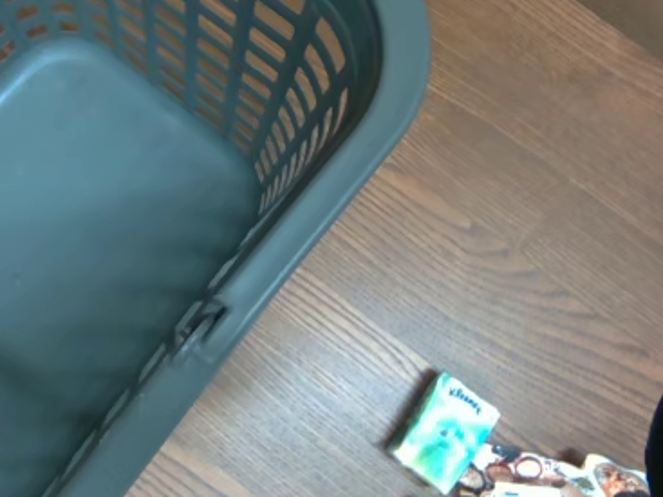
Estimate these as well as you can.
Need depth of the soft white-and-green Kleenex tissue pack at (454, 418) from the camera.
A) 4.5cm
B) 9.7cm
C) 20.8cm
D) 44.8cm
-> D
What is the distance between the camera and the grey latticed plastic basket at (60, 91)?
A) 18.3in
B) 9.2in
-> A
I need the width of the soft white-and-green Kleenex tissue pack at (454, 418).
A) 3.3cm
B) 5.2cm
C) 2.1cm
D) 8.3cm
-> B
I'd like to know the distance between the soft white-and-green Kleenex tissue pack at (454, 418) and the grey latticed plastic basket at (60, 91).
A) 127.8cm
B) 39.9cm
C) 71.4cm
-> B
